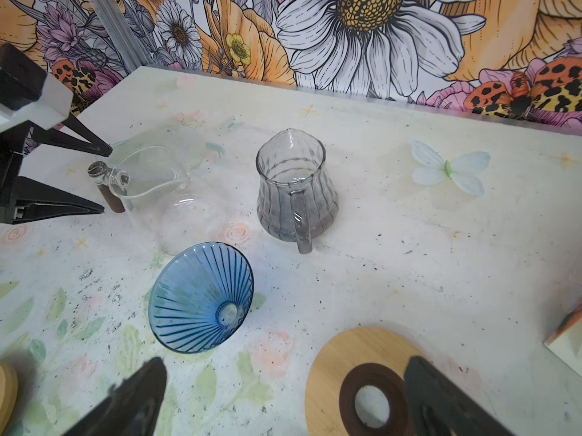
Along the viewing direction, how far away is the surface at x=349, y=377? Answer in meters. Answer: 0.211 m.
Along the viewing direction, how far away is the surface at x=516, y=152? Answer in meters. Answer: 0.357 m.
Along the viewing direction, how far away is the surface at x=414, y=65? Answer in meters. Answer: 0.427 m.
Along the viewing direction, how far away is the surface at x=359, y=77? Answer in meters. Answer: 0.482 m.
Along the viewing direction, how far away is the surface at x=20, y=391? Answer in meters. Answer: 0.260 m.
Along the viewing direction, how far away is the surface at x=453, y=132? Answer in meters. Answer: 0.393 m.
